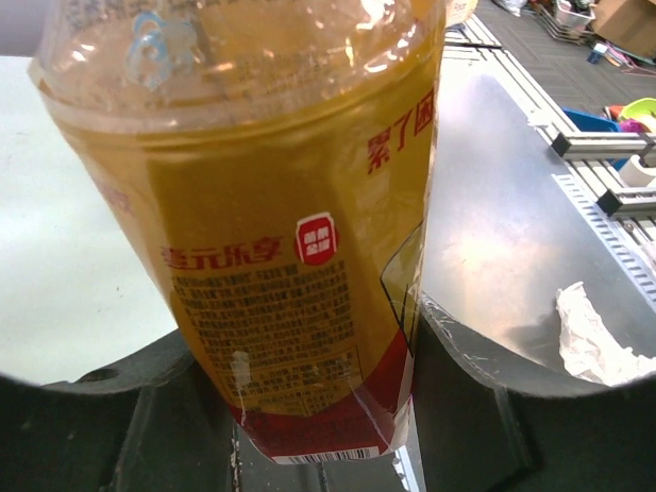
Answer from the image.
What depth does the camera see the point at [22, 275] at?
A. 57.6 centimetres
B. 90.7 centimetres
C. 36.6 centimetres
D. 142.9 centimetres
C
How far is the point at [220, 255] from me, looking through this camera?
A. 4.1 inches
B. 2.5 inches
B
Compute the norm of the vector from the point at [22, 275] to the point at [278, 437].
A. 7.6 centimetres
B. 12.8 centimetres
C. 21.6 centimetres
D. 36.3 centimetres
D
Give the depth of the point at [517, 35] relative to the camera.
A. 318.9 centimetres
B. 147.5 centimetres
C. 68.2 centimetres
A
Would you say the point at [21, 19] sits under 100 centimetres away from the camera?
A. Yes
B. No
A
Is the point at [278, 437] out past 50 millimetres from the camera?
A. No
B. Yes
B
